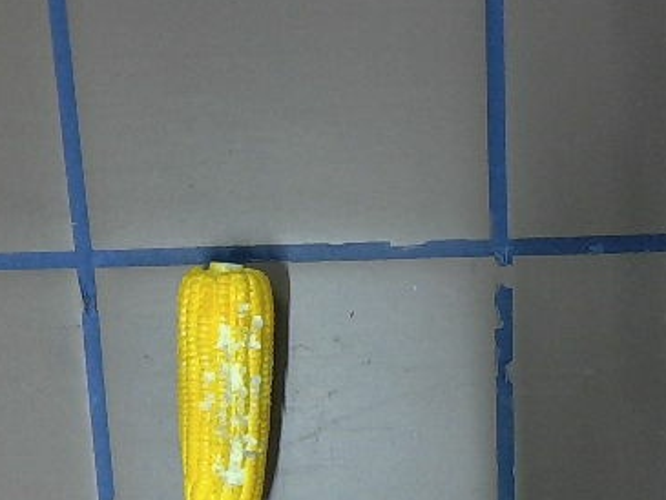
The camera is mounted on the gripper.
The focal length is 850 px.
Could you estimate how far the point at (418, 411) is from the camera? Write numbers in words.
Nineteen inches
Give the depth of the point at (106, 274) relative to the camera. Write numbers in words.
Twenty inches
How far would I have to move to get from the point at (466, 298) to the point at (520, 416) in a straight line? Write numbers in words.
Three inches
